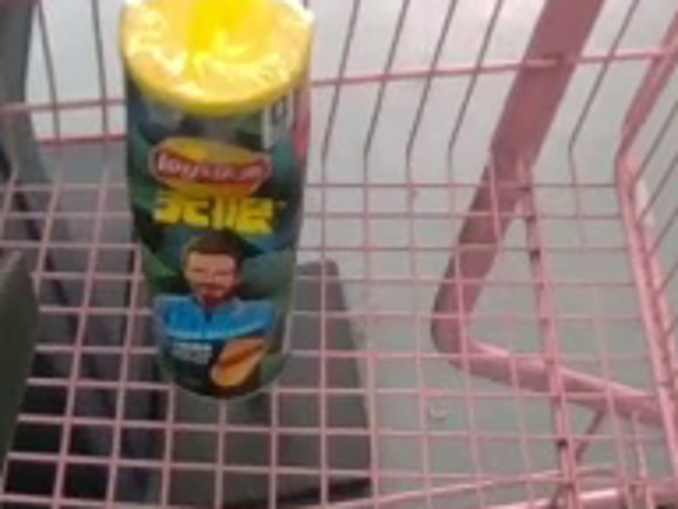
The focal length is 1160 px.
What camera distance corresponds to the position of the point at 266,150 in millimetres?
387

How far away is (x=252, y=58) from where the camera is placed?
0.370 m

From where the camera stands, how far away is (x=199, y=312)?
452 millimetres

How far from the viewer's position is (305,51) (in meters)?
0.375

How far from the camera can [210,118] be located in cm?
36.8
